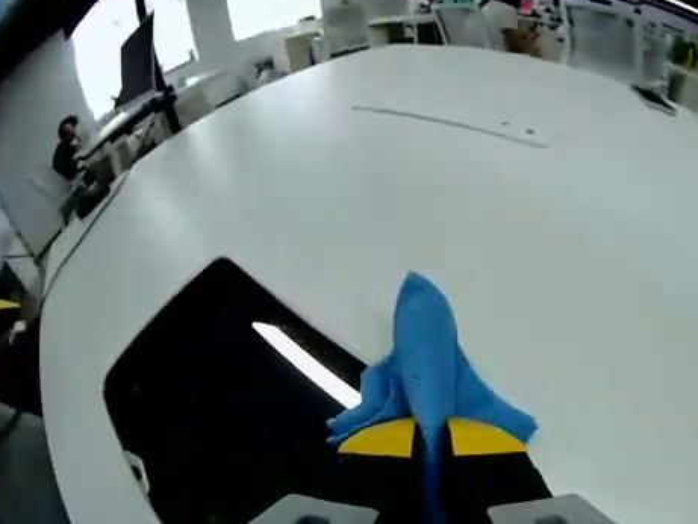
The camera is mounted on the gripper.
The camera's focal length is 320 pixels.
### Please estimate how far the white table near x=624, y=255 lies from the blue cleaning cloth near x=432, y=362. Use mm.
180 mm.

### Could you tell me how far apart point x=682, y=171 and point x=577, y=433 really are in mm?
378 mm.

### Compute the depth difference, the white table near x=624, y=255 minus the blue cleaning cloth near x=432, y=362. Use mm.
60 mm.

